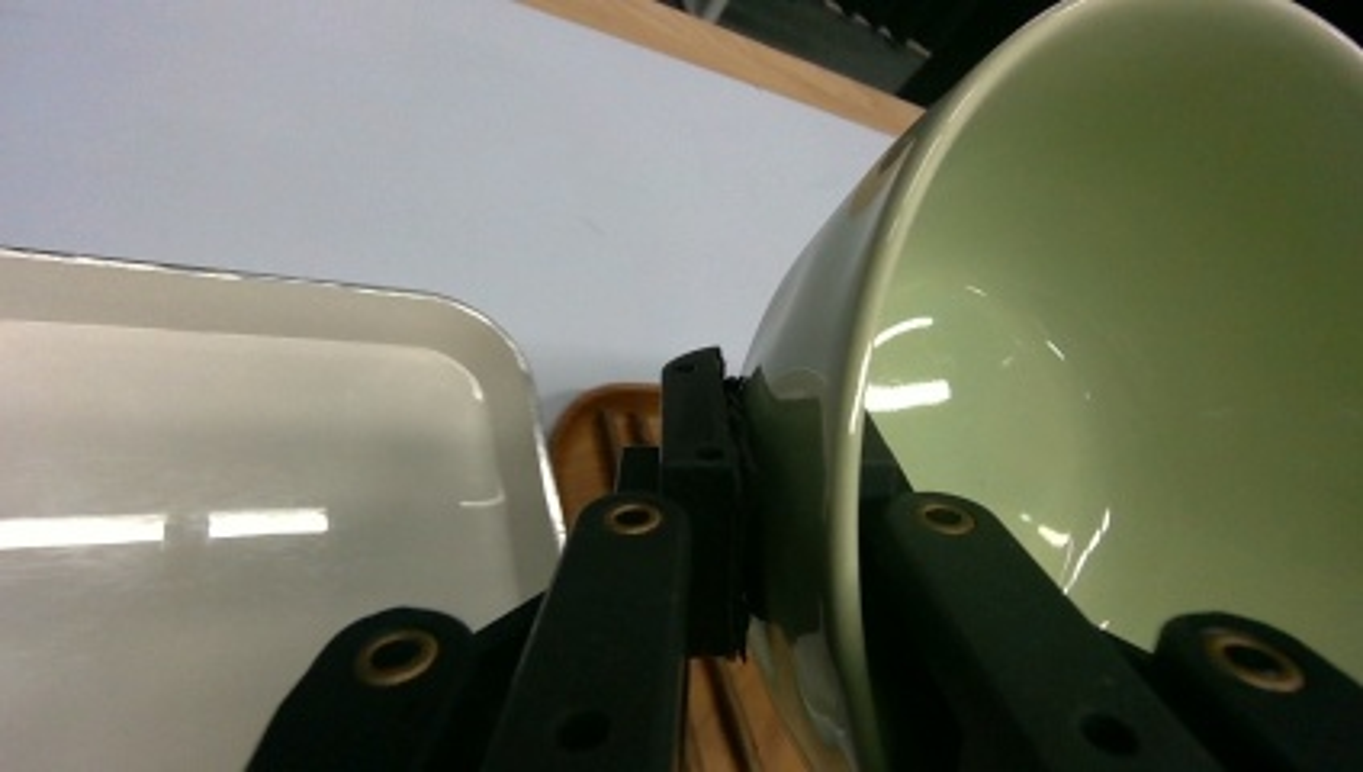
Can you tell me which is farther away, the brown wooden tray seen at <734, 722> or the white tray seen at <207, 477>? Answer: The farther one is the brown wooden tray.
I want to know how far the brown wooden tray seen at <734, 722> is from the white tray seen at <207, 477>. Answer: ~6.1in
